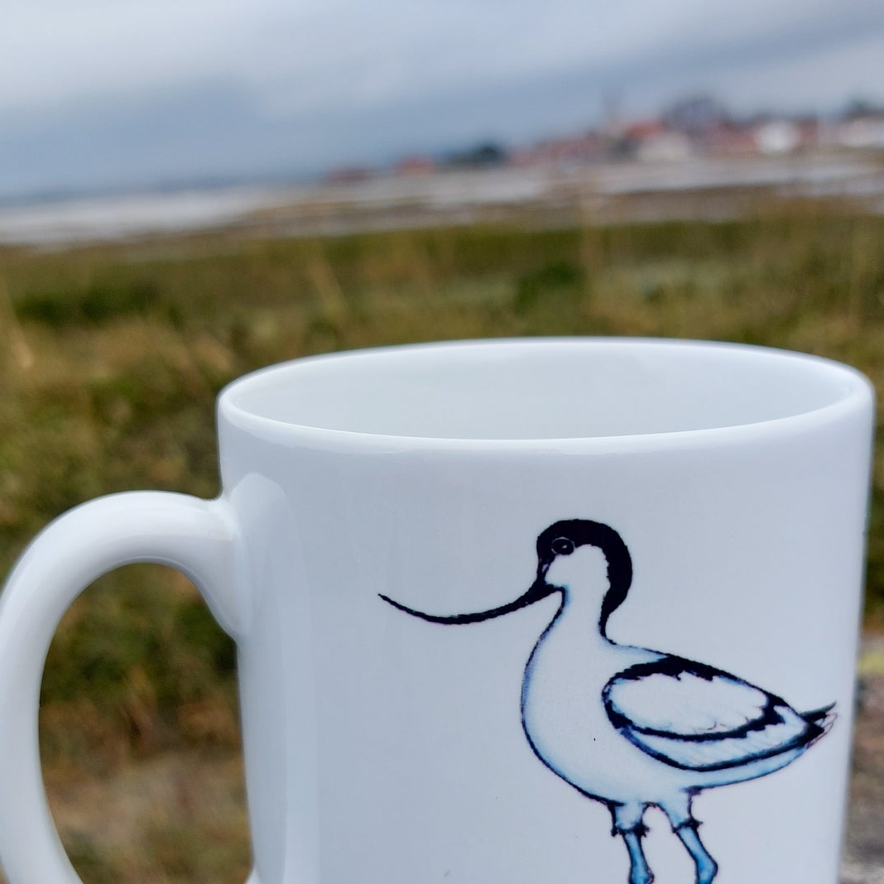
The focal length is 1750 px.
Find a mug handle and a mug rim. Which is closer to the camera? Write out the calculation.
Mug handle: at (21, 790), depth ~ 22.5 cm
Mug rim: at (572, 444), depth ~ 20.4 cm
Comparison: 20.4 < 22.5
Answer: mug rim
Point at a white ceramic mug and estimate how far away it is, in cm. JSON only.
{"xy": [502, 746], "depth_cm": 21.4}
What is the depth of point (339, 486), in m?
0.211
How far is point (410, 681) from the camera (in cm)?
21.4
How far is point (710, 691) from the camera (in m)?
0.215
